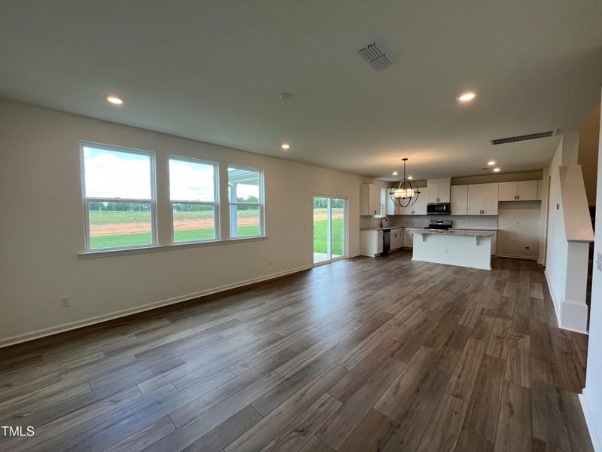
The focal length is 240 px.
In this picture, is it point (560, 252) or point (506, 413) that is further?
point (560, 252)

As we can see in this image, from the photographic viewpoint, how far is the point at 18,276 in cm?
279

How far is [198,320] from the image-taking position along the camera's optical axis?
3363 mm

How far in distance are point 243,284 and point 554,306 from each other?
5267 millimetres

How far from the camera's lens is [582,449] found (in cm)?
151

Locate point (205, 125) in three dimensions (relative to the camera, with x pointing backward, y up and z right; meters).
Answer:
(-3.48, 1.45, -1.39)

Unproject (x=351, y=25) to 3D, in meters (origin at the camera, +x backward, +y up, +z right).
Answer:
(-1.63, 1.36, 0.34)

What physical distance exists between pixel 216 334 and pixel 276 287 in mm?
1930

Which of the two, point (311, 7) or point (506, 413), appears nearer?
point (311, 7)

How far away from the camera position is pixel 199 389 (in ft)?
6.77

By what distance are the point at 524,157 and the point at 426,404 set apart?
6.13 metres

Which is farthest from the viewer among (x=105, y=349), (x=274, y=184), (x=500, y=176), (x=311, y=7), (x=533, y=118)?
(x=500, y=176)

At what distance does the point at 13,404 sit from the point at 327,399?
250 cm

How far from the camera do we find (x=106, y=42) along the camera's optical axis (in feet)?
5.87

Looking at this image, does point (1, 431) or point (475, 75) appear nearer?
point (1, 431)

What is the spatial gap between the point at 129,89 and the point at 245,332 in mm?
2984

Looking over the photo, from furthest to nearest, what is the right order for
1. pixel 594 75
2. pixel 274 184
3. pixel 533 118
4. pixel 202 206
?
pixel 274 184
pixel 202 206
pixel 533 118
pixel 594 75

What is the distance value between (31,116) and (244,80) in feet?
8.76

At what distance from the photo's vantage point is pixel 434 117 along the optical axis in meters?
3.17

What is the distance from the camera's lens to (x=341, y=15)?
1546mm

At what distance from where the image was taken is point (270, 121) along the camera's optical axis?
3316 millimetres

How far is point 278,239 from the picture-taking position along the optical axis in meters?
5.67

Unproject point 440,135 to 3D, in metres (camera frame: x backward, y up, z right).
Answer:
(-3.88, 1.46, 2.25)
